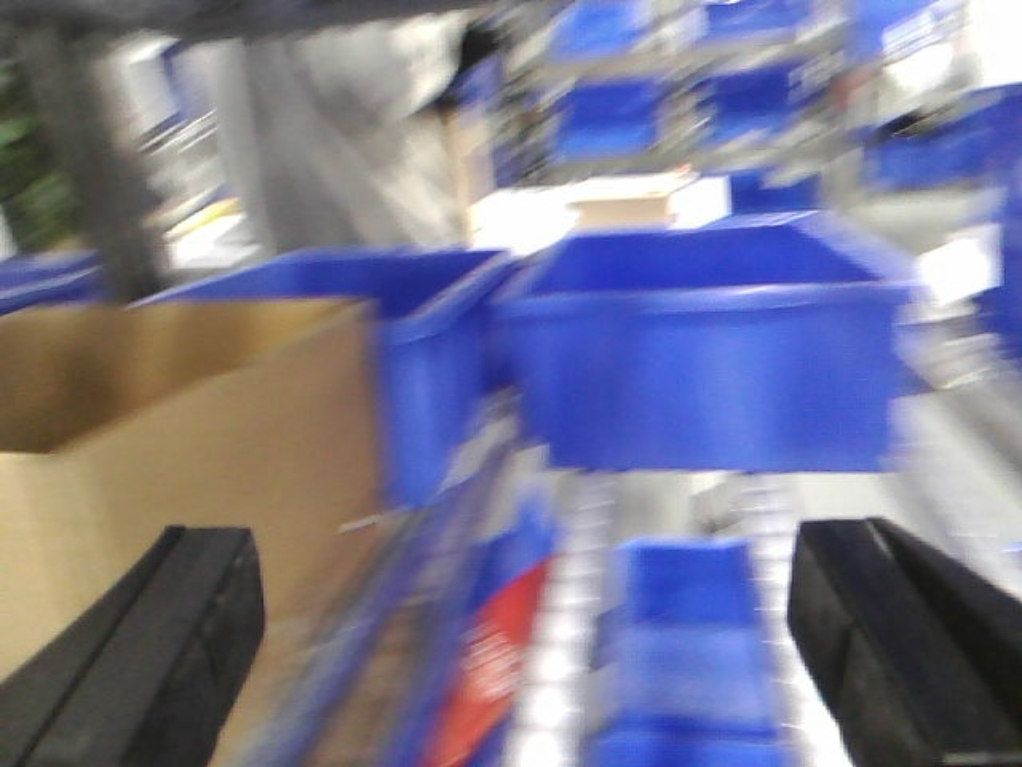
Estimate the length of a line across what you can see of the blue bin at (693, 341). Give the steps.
Actual span ≈ 31.7 cm
Edge pixels: (508, 341), (893, 341)
Span in pixels = 893 - 508 = 385 px
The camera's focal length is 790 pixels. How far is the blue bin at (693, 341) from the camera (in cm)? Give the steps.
Distance = focal length * actual span / span in pixels = 790 * 31.7 / 385 = 65.0 cm
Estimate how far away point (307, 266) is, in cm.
97.7
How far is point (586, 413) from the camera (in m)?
0.71
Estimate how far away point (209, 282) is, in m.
0.81
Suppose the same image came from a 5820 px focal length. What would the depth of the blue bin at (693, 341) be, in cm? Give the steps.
Distance = focal length * actual span / span in pixels = 5820 * 31.7 / 385 = 479.2 cm
